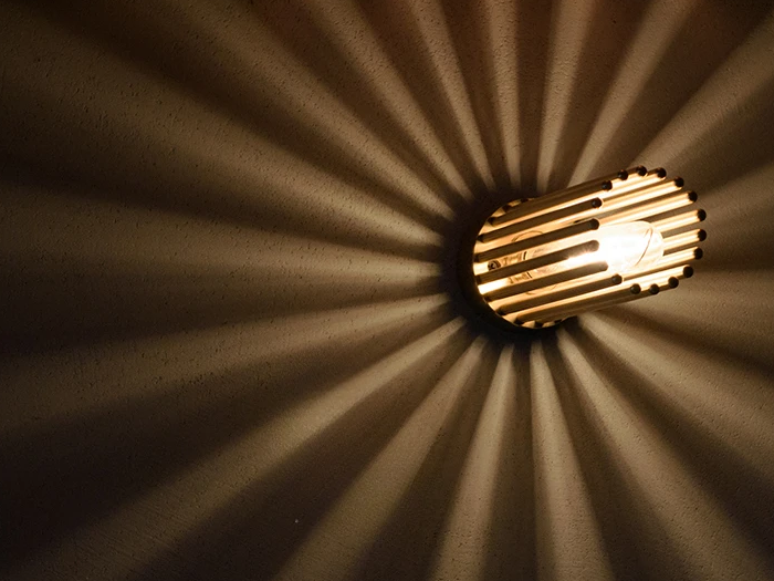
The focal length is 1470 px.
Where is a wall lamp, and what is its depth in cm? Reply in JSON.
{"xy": [585, 249], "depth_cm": 93.5}
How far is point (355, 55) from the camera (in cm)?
101.4
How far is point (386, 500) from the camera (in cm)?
102.7
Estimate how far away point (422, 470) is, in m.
1.038
